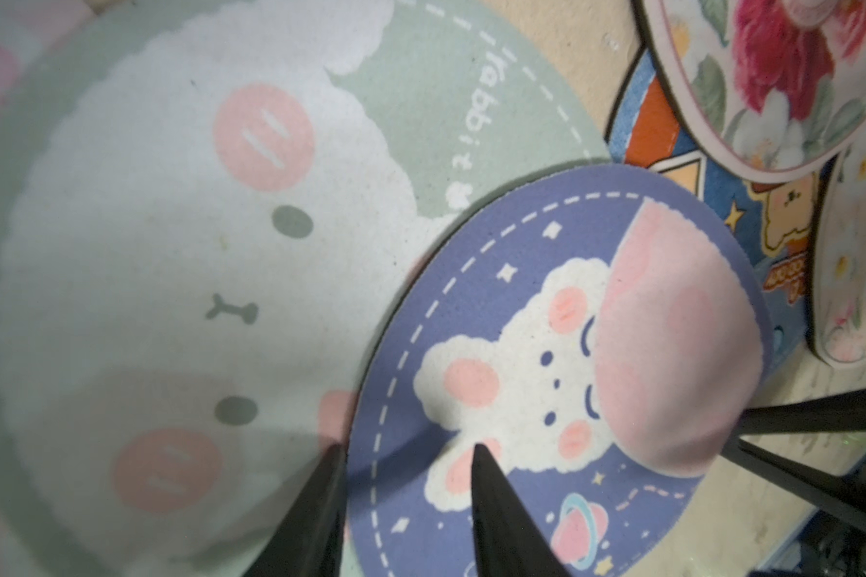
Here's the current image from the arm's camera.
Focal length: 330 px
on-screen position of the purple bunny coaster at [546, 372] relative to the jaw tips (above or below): Above
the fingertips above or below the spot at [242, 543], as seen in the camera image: Above
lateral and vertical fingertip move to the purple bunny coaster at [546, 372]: Right by 4.3cm, then up by 0.9cm
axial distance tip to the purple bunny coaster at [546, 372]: 2.6cm
